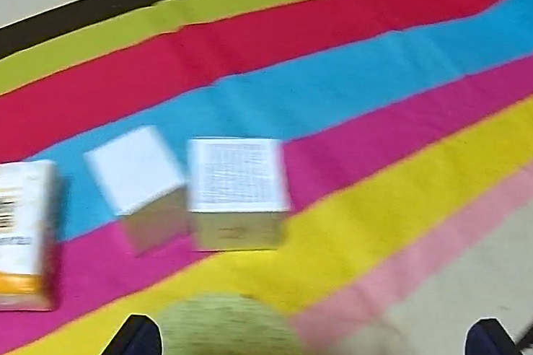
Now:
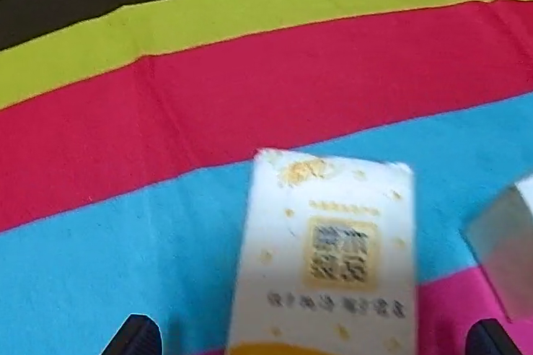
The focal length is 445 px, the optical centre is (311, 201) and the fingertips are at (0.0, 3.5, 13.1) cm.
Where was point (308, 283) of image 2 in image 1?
out of view
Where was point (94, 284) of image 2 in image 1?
out of view
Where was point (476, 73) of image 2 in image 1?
[144, 89]
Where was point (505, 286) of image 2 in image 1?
[134, 230]
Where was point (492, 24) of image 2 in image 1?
[174, 47]
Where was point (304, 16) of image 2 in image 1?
[32, 76]
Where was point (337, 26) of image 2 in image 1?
[55, 77]
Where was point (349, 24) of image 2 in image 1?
[63, 74]
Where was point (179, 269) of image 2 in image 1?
out of view
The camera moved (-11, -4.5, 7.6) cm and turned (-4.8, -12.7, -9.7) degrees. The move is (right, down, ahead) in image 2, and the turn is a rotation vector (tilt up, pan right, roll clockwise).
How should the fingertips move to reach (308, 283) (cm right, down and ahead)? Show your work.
In image 1: out of view, so can't triangulate
Depth ~ 11.7 cm
Right of the camera = (x - centre x) * depth / focal length = (308 - 311) * 11.7 / 445 = -0.1 cm
Down from the camera = (y - centre y) * depth / focal length = (283 - 201) * 11.7 / 445 = 2.2 cm
From the fingertips = (right, down, depth) - fingertips = (-0.1, 2.2, 11.7) - (0.0, 3.5, 13.1) = (-0.1, -1.3, -1.4) cm
Between the fingers? maybe
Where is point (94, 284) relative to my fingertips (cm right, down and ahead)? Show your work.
In image 1: out of view, so can't triangulate
Depth ~ 13.9 cm
Right of the camera ~ -7.5 cm
Down from the camera ~ 2.9 cm
From the fingertips = (right, down, depth) - fingertips = (-7.5, 2.9, 13.9) - (0.0, 3.5, 13.1) = (-7.5, -0.6, 0.8) cm
Between the fingers? no
